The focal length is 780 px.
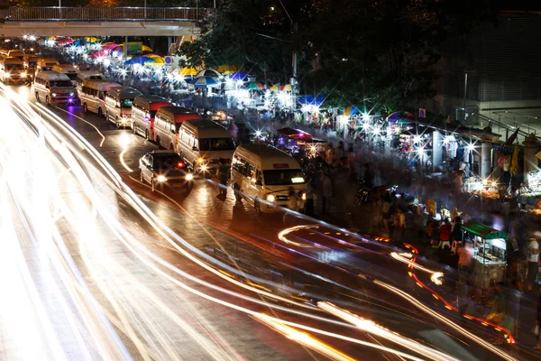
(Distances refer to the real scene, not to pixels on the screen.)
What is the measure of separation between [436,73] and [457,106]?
8.60 feet

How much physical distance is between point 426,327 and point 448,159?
1492 centimetres

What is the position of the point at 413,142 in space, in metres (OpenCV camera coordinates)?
(5.63, -1.51, 30.70)

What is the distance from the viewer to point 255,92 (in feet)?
167

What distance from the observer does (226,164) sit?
97.1 ft

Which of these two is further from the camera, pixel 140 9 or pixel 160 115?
pixel 140 9

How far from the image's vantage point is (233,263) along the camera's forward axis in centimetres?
1886

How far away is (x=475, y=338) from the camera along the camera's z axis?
13812 millimetres

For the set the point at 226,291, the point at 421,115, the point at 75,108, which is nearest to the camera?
the point at 226,291

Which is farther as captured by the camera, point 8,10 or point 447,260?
point 8,10

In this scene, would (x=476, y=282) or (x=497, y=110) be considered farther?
(x=497, y=110)

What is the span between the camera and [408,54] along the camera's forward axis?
124 ft

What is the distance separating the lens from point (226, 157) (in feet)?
98.0

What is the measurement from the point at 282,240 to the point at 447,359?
9280 millimetres

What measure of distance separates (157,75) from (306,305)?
50684 millimetres

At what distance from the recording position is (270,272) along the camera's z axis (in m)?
18.1

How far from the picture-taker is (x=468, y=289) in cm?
1688

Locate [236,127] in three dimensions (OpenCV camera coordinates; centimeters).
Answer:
(-166, -259, 3822)

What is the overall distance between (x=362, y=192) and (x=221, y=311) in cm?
1182

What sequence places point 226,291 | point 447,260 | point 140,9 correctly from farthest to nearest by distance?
1. point 140,9
2. point 447,260
3. point 226,291

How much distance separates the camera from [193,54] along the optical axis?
53969mm

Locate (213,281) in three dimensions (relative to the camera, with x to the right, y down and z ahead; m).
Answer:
(-1.27, 2.23, 17.30)

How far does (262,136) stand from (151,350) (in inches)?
971
